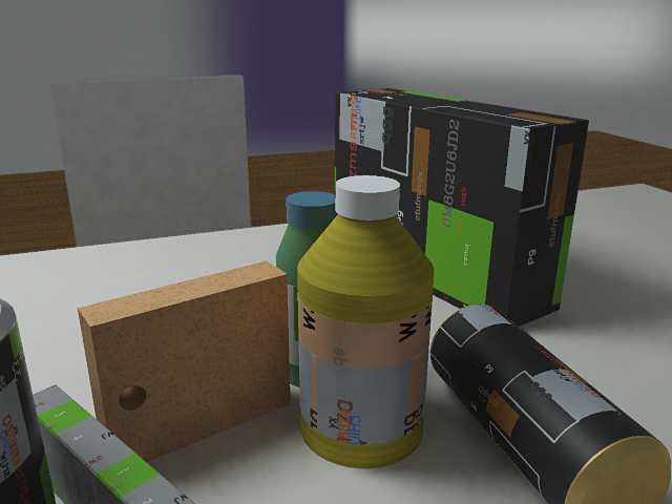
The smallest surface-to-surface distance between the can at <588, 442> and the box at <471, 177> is 5.4 cm.
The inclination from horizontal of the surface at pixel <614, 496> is 90 degrees.
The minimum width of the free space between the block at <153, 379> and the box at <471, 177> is 16.9 cm.
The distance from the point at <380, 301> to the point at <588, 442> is 10.3 cm.
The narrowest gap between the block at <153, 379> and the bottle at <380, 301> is 1.1 cm.
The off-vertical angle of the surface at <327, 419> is 0 degrees.
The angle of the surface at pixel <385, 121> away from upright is 0 degrees.
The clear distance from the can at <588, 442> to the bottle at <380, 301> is 1.6 cm.
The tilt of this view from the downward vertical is 68 degrees.
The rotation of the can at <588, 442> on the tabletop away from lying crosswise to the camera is 72 degrees.
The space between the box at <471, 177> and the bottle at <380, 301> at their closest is 11.6 cm.
